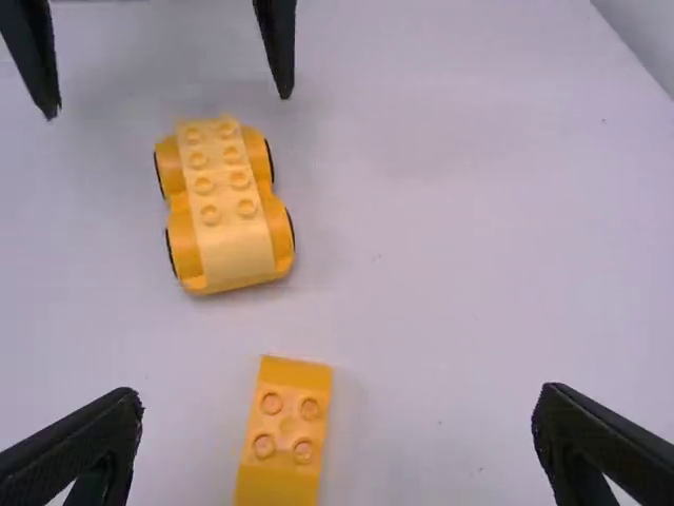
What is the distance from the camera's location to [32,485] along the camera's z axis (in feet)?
0.206

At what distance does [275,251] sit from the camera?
198 millimetres

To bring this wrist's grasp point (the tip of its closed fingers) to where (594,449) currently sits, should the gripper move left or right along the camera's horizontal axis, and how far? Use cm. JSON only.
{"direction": "right", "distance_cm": 4.6}

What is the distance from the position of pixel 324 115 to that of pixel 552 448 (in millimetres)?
247

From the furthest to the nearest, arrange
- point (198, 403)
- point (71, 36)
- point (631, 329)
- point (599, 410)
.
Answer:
point (71, 36) > point (631, 329) > point (198, 403) > point (599, 410)

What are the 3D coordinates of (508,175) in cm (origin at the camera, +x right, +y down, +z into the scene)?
(11.8, -5.7, 28.5)

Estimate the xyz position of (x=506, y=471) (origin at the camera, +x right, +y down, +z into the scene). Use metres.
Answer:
(0.080, 0.101, 0.194)

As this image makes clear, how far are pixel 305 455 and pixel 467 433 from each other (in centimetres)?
8.3

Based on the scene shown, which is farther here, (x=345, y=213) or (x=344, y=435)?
(x=345, y=213)

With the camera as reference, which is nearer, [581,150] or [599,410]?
[599,410]

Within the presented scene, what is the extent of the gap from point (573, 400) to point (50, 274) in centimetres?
22.9

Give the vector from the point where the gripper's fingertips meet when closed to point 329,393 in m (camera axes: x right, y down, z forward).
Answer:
(-0.005, 0.024, 0.084)

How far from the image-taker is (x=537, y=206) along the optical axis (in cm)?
27.6

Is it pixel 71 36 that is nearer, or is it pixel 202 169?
pixel 202 169

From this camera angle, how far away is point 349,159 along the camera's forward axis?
269 millimetres

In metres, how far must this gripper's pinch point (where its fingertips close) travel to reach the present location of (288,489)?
0.088

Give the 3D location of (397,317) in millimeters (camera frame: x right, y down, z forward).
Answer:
(32, 32, 223)

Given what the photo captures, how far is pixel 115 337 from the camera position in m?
0.196

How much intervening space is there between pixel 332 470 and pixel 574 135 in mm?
298

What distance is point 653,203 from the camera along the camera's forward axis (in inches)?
11.65

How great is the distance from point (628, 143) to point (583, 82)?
0.230ft

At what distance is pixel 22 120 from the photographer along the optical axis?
0.804ft

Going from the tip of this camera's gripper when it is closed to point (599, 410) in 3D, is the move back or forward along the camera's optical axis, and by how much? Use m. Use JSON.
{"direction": "back", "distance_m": 0.019}

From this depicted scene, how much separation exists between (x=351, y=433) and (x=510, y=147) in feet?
0.750

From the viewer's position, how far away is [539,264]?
0.832 feet

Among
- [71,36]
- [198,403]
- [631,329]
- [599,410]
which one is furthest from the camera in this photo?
[71,36]

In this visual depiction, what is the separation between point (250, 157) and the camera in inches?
8.50
